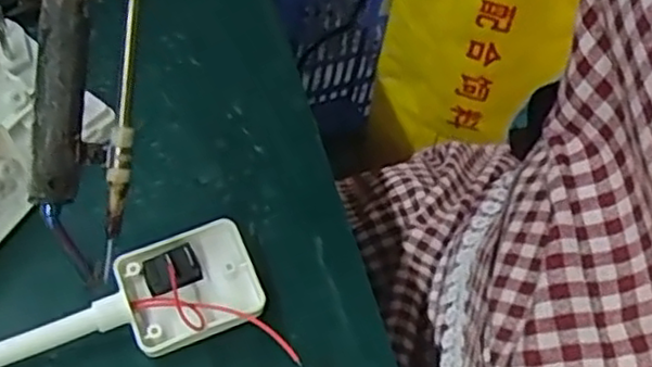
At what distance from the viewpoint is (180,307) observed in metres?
0.268

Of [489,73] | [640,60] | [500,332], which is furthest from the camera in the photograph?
[489,73]

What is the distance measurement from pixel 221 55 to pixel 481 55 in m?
0.479

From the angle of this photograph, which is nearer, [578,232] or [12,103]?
[578,232]

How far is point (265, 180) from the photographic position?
0.322 meters

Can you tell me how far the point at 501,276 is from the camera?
309 millimetres

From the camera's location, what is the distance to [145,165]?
32.0 centimetres

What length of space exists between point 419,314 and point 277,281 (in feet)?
0.491

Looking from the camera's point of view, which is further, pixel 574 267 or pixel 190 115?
pixel 190 115

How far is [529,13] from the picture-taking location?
29.21 inches

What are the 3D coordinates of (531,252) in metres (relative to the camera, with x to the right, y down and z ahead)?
(0.081, 0.027, 0.306)

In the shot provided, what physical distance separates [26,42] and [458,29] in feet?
1.710

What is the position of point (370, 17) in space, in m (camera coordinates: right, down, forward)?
(0.064, -0.238, 1.086)

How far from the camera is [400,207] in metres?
0.480

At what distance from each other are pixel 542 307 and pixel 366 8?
33.24 inches

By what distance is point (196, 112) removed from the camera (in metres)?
0.341

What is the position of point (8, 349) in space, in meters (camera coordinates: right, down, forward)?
(-0.108, 0.056, 0.252)

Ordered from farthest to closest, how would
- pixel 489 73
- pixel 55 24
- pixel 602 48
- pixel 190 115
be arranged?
1. pixel 489 73
2. pixel 190 115
3. pixel 602 48
4. pixel 55 24

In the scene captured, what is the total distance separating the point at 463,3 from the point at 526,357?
1.785ft

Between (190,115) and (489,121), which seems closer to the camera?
(190,115)

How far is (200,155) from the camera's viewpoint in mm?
324

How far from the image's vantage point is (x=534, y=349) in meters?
0.266

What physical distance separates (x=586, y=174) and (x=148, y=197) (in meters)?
0.170
